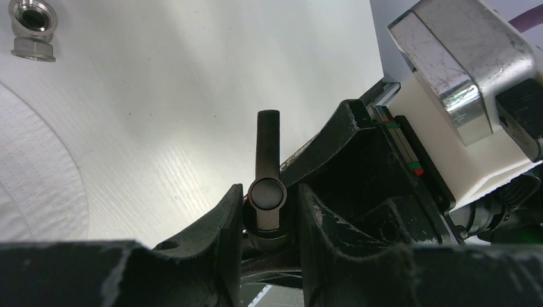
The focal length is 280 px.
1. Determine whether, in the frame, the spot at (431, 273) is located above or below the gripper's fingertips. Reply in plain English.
In the frame, the spot at (431, 273) is below the gripper's fingertips.
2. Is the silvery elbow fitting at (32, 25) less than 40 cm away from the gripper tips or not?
yes
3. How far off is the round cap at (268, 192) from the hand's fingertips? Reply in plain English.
The distance from the fingertips to the round cap at (268, 192) is 1.8 cm.
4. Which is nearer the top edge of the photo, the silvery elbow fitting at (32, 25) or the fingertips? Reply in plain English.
The silvery elbow fitting at (32, 25) is nearer the top of the photo than the fingertips.
